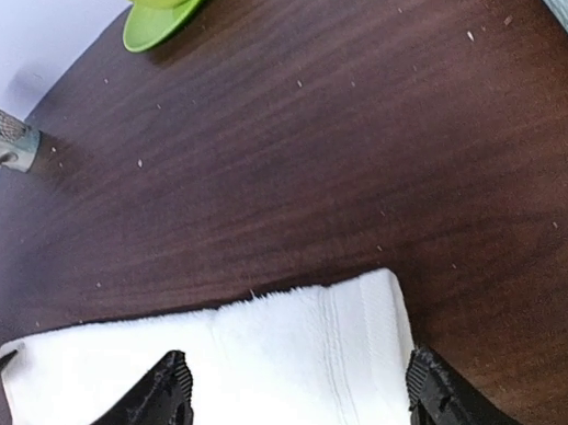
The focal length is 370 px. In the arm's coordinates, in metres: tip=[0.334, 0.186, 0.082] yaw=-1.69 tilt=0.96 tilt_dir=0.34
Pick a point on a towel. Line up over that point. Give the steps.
Towel: at (308, 360)
Where the gripper would land: (375, 353)
Error right in the image: about -0.031 m
Error up in the image: about -0.004 m
Image right, in the arm's axes = (cos(yaw), sin(yaw)) = (cos(-1.69), sin(-1.69)) = (-0.119, -0.993)
Image up, in the arm's axes = (-sin(yaw), cos(yaw)) = (0.993, -0.119)
Move = error right * image right + error up * image up = -0.031 * (-0.119, -0.993) + (-0.004) * (0.993, -0.119) = (0.000, 0.031) m
Target = tip + move = (0.334, 0.186) + (0.000, 0.031) = (0.334, 0.217) m
Distance to move = sqrt(0.000^2 + 0.031^2) = 0.031 m
Already lined up (within 0.02 m)? 0.031 >= 0.02, so no
